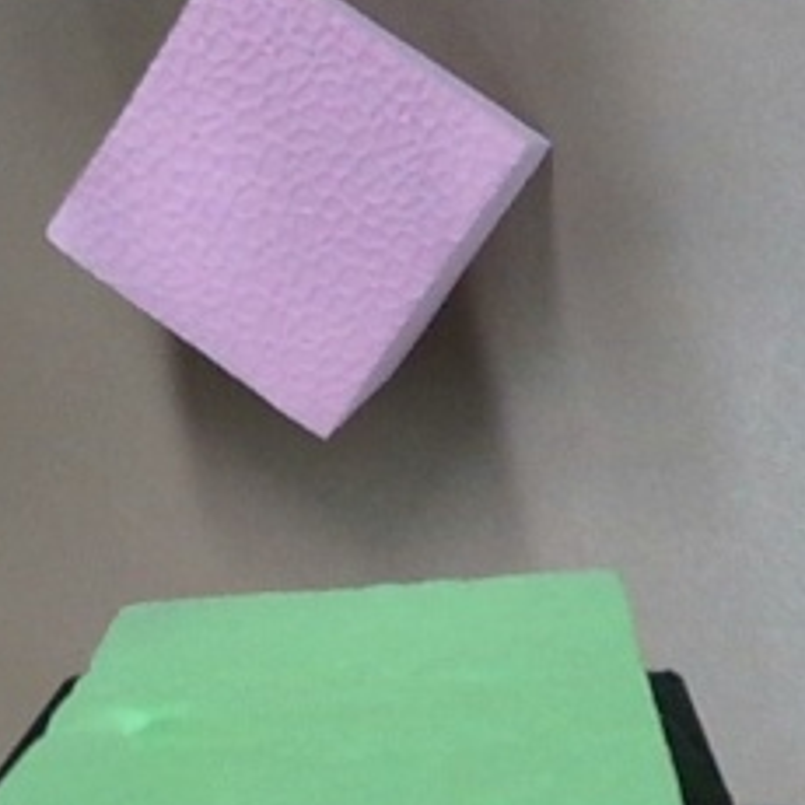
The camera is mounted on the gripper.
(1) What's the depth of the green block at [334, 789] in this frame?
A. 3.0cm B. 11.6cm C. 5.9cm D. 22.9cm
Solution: B
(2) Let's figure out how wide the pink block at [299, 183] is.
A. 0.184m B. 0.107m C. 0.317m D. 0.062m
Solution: D
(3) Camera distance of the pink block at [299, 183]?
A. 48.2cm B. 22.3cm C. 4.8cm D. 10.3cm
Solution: B
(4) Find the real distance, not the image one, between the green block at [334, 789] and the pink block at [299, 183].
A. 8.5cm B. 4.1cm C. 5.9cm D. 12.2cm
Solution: D
